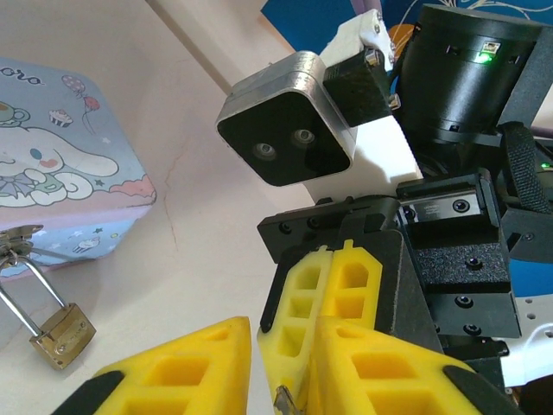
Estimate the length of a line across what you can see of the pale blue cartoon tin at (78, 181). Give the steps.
True span ≈ 14.1 cm
Edge pixels: (78, 74), (78, 258)
Span in pixels = 258 − 74 = 184 px
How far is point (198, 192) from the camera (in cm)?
39.7
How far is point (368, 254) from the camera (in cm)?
11.5
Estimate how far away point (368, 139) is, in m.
0.139
